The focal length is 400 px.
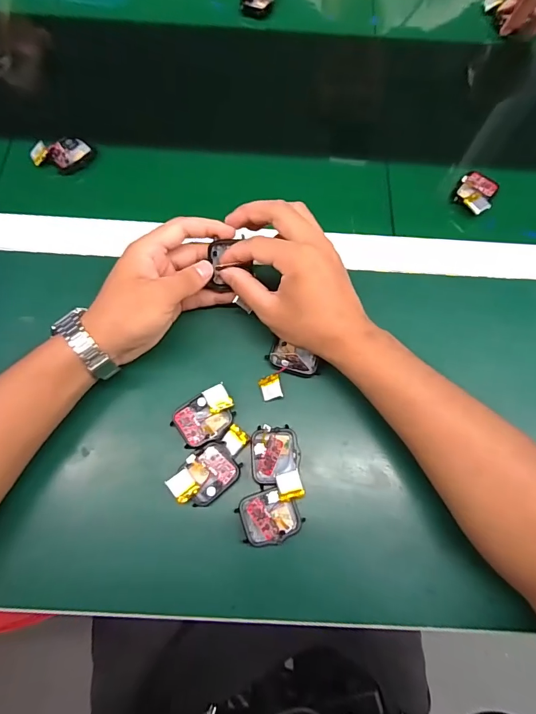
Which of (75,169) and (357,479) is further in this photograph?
(75,169)

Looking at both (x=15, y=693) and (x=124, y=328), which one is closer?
(x=124, y=328)

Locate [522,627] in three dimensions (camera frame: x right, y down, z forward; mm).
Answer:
(181, 193, 283)

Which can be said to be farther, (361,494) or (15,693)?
(15,693)

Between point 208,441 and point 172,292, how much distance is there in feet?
0.401

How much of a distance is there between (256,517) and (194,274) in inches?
7.72

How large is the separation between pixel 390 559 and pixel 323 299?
211 millimetres

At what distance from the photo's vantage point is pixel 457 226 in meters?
0.425

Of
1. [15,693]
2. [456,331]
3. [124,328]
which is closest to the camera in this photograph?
[124,328]

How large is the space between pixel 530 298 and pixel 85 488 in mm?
443

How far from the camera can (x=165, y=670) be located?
0.398 m

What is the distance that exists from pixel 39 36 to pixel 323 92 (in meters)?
0.696

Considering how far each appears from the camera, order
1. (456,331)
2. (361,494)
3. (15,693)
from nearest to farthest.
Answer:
(361,494) → (456,331) → (15,693)

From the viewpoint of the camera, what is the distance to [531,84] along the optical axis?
638 millimetres

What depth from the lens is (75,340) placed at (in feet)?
0.947

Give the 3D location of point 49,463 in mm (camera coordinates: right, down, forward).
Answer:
(-173, 85, 314)

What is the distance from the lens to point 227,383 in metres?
0.354

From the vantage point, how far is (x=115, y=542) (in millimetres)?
314

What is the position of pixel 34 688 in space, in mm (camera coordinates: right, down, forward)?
(-514, 730, 874)

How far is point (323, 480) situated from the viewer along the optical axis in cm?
32.5

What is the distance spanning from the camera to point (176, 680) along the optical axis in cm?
38.2

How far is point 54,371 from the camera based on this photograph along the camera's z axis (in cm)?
28.7

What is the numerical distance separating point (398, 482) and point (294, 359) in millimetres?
132
